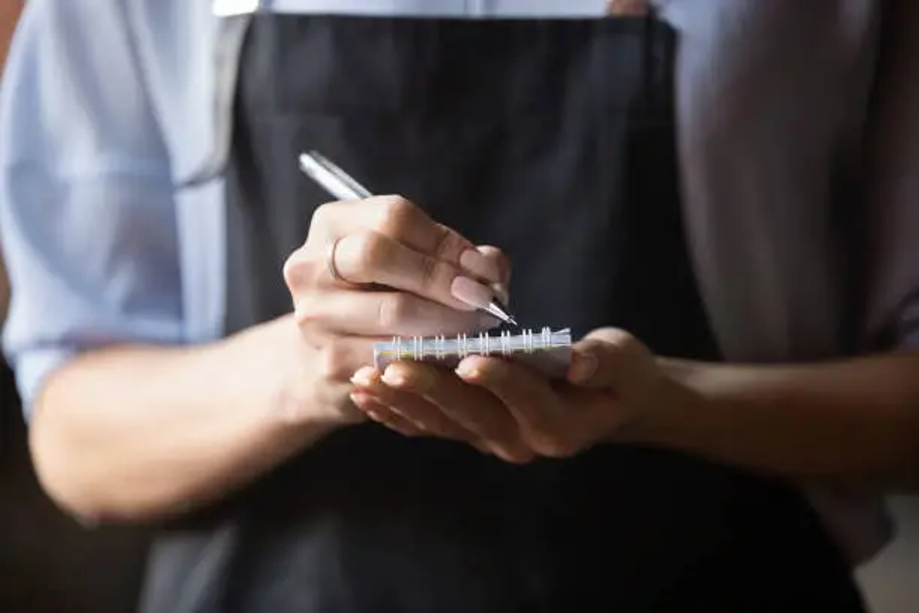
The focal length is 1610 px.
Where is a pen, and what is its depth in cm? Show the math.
Position in the image: (361, 193)
Opposite edges: (302, 154), (517, 325)
Size in the image = √((517 - 302)² + (325 - 154)²) = 275 px
Actual size ≈ 13.2 cm
Depth = focal length · actual size / size in the image = 1610 · 13.2 / 275 = 77.3 cm
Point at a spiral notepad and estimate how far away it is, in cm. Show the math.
Position in the image: (484, 344)
Opposite edges: (374, 349), (569, 349)
Size in the image = 569 - 374 = 195 px
Actual size ≈ 8.4 cm
Depth = focal length · actual size / size in the image = 1610 · 8.4 / 195 = 69.4 cm
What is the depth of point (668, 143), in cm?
79.7
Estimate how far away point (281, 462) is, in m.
0.799
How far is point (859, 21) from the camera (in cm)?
79.8
